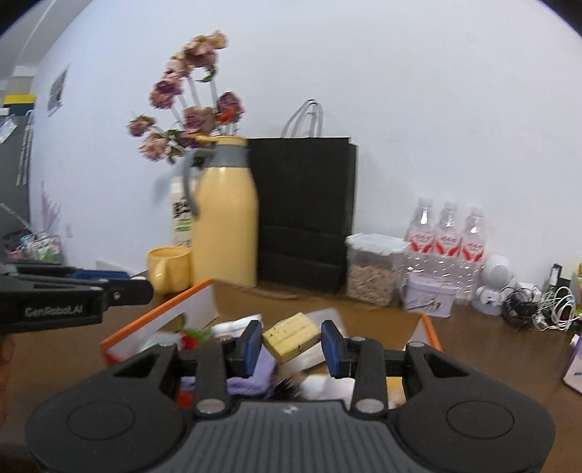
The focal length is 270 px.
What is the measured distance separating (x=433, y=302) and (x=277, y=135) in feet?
1.80

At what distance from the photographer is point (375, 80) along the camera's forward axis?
52.5 cm

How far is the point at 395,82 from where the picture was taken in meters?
0.51

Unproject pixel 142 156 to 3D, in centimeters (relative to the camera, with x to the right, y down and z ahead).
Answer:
(-56.9, -40.1, 85.8)

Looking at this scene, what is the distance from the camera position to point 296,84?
0.60 m

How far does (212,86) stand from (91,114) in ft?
2.76

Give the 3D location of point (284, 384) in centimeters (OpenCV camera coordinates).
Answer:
(-0.7, 12.4, 25.5)

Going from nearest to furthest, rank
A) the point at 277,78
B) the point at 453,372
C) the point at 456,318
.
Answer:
1. the point at 453,372
2. the point at 456,318
3. the point at 277,78

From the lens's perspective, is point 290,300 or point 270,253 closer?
point 290,300

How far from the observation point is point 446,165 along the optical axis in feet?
1.71

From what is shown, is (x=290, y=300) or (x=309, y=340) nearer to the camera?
(x=309, y=340)

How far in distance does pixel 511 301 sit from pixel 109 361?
0.75 meters

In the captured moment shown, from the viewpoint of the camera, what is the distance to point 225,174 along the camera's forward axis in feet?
1.56

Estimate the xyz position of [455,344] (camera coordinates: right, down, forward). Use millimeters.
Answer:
(280, 139, 387)

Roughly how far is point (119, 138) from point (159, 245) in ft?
1.73

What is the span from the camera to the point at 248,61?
2.035 ft

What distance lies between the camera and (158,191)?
85.7cm

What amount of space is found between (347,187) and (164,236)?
67.8 centimetres

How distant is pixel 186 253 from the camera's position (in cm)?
52.4

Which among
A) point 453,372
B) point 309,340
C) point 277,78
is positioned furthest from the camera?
point 277,78

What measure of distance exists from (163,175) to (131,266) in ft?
1.45

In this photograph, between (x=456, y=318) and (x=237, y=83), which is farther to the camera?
(x=237, y=83)

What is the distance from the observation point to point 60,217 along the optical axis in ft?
4.10
